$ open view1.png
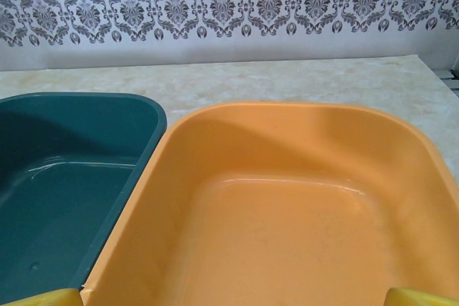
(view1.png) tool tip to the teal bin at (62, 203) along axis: 15 cm
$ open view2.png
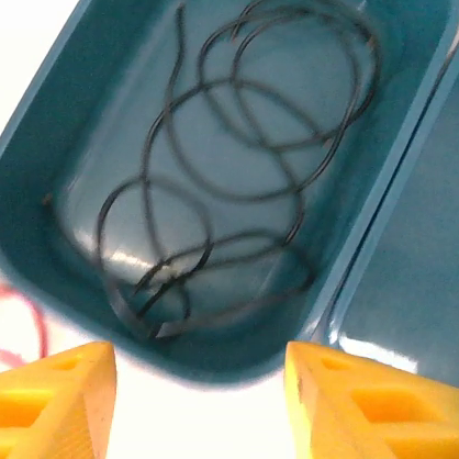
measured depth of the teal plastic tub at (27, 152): 21 cm
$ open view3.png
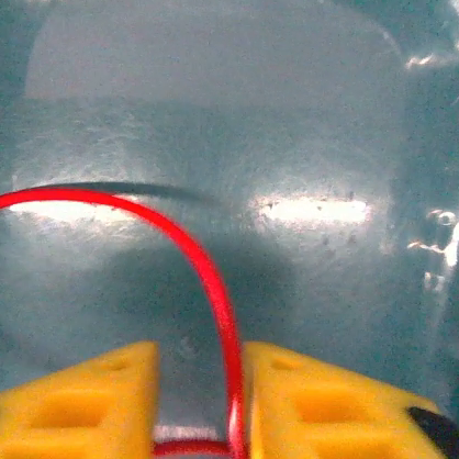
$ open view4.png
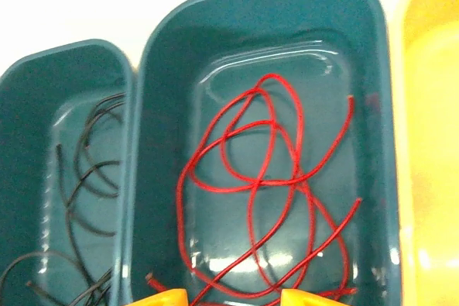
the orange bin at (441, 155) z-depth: 20 cm
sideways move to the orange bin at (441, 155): right: 14 cm
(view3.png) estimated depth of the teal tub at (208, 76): 10 cm
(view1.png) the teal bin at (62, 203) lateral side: left
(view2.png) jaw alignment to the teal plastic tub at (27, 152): left: 8 cm, then up: 0 cm
